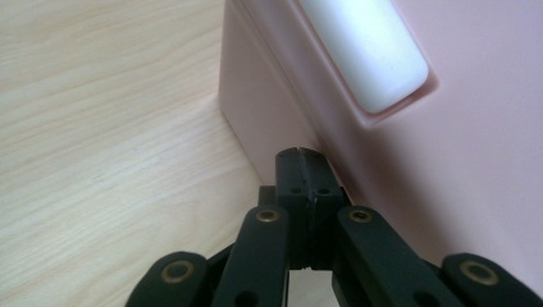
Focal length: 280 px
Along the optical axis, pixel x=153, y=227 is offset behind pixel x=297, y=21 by 11.0 cm.
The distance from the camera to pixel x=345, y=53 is 7.4 cm.
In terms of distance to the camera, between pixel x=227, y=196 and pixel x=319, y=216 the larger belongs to pixel x=227, y=196.
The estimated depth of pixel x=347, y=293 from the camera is 6.9 cm.
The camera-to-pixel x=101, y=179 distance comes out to 18.5 cm.
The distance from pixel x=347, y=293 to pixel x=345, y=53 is 6.2 cm.
